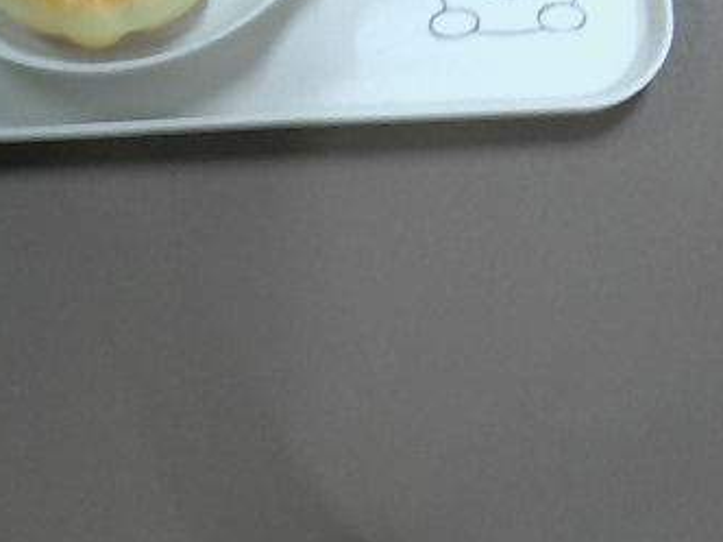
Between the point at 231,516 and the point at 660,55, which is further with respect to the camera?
the point at 660,55

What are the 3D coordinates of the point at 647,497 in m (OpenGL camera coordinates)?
(0.101, -0.081, -0.360)

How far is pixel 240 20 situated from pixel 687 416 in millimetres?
217

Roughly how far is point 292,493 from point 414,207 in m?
0.116

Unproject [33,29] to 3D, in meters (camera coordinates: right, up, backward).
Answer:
(-0.125, 0.092, -0.382)

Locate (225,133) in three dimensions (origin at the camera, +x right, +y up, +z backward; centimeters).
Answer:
(-5.3, 5.3, -39.1)

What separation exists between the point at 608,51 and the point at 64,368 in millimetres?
238

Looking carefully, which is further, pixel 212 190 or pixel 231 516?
pixel 212 190

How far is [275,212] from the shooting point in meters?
0.383

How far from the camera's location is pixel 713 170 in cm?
38.8

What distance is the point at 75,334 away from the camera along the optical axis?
0.372 metres

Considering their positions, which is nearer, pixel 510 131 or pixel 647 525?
pixel 647 525

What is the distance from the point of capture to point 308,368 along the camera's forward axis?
1.213 feet

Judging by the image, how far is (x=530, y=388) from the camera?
1.210ft

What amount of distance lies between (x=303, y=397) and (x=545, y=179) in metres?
0.122

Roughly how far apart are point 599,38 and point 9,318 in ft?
0.815

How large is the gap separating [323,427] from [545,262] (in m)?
0.103

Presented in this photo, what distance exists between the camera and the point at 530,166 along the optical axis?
1.272 feet

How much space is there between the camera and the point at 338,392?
0.368 metres

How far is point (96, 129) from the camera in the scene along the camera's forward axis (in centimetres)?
37.9

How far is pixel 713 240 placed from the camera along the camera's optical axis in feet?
1.252
